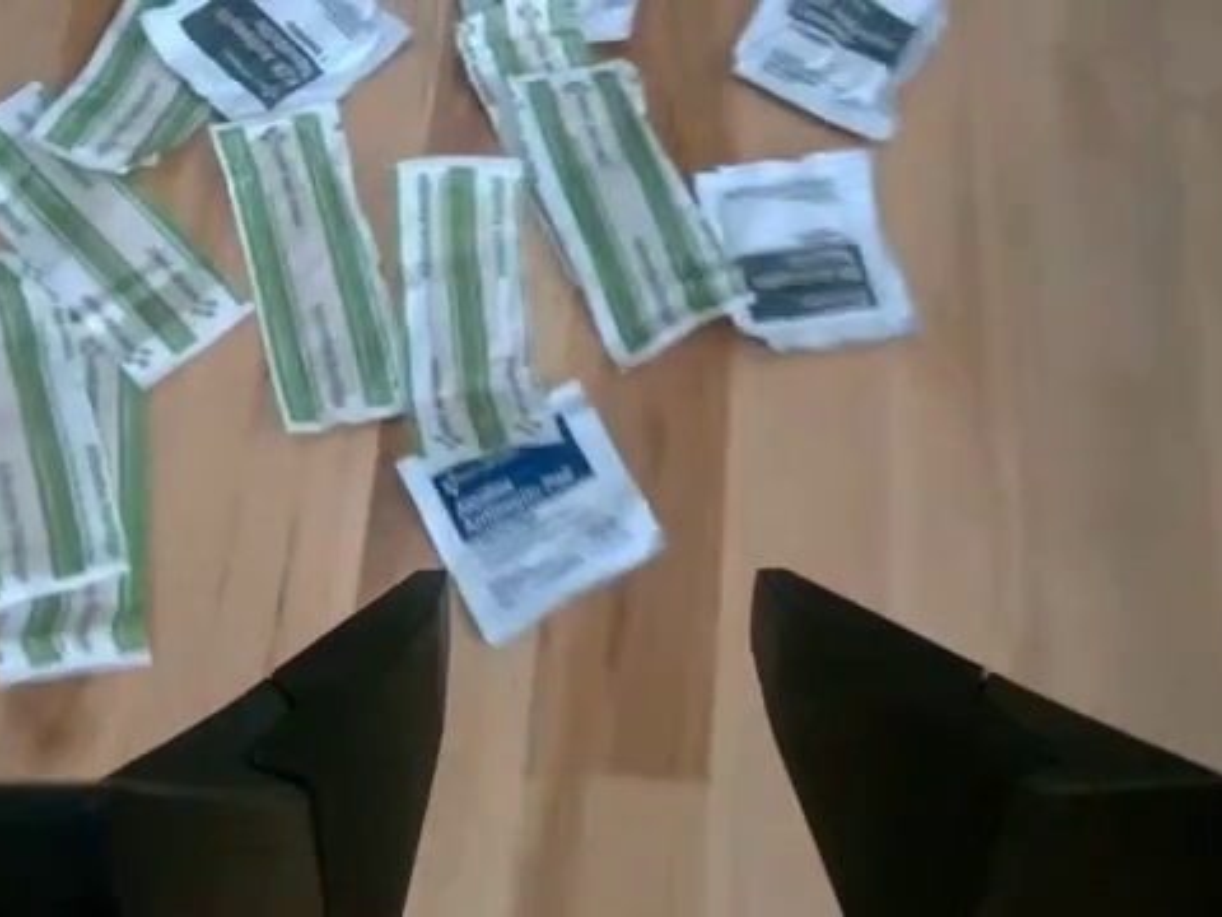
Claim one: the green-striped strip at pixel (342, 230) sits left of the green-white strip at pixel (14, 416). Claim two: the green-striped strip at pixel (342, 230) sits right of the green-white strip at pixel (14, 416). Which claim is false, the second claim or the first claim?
The first claim

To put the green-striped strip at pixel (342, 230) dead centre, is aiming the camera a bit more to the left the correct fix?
Yes

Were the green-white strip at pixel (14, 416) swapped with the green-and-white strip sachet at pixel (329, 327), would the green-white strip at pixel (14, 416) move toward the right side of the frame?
Yes

